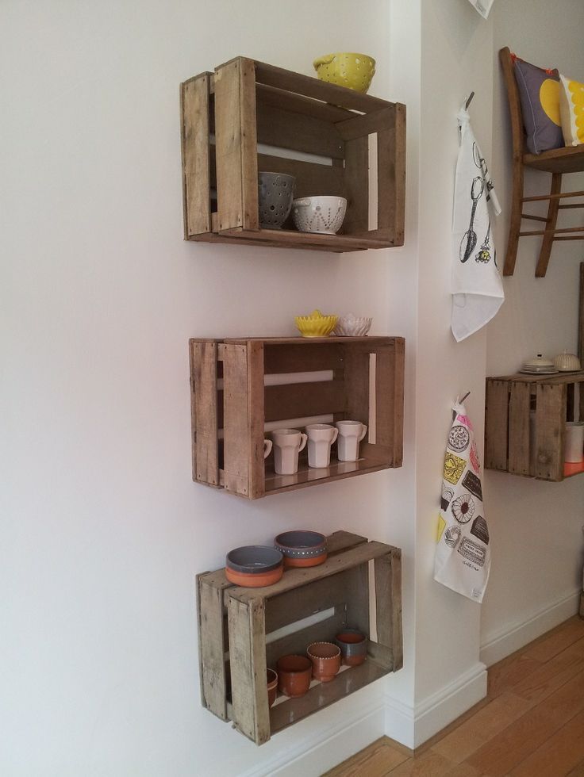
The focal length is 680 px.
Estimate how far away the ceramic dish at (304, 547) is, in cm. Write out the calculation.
Edges: (275, 545), (327, 545)
Real size: about 13.0 cm
Size in the image = 327 - 275 = 52 px
Depth = focal length * real size / size in the image = 680 * 13.0 / 52 = 170.0 cm
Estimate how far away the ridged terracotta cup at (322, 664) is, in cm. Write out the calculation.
Edges: (324, 641), (324, 682)
Real size: about 10.4 cm
Size in the image = 682 - 641 = 41 px
Depth = focal length * real size / size in the image = 680 * 10.4 / 41 = 172.5 cm
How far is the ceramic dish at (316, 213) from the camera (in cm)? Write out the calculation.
Edges: (292, 213), (346, 213)
Real size: about 12.5 cm
Size in the image = 346 - 292 = 54 px
Depth = focal length * real size / size in the image = 680 * 12.5 / 54 = 157.4 cm
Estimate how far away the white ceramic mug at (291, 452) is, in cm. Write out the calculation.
Edges: (289, 428), (289, 475)
Real size: about 11.1 cm
Size in the image = 475 - 428 = 47 px
Depth = focal length * real size / size in the image = 680 * 11.1 / 47 = 160.6 cm
